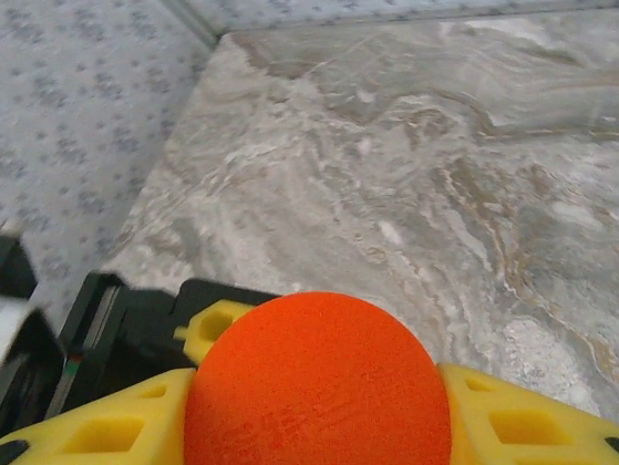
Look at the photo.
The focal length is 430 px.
Give me the direct distance from the surface at 421,440 to the surface at 604,440. (Unit: centimeters)

2.9 cm

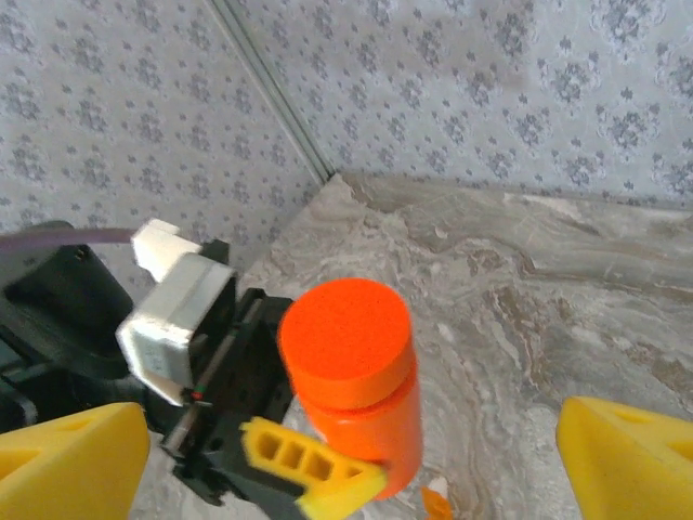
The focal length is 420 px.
Give me the direct distance from the surface at 600,343 to the surface at 31,373.
A: 89.5 cm B: 47.9 cm

B

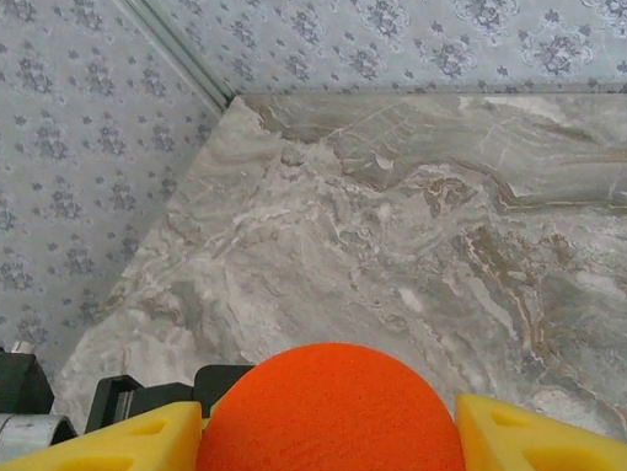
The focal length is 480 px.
Give me the direct distance from the surface at 105,421 to the surface at 181,470.
A: 9.4 cm B: 35.5 cm C: 18.3 cm

A

